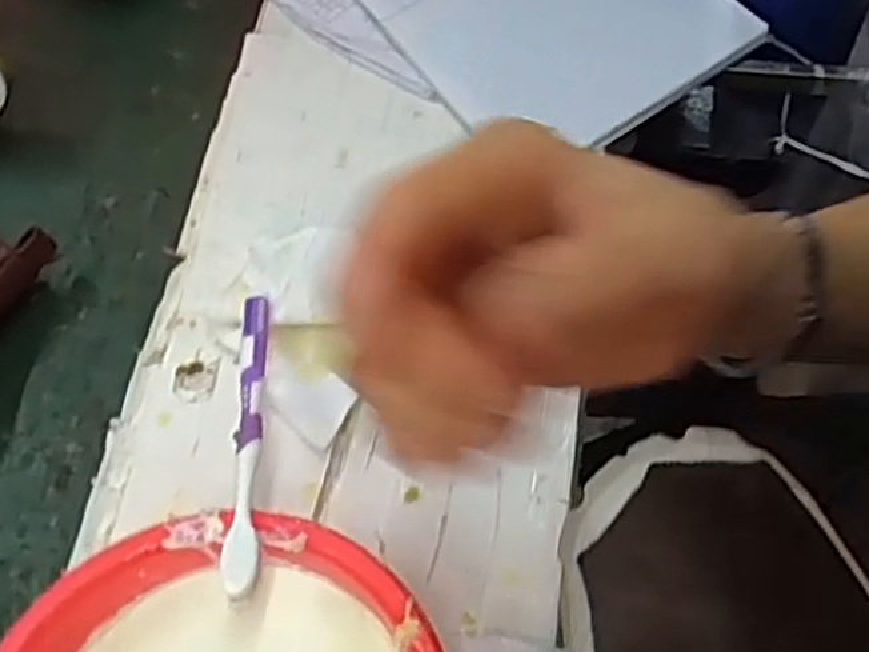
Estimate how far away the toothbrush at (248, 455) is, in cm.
43.8
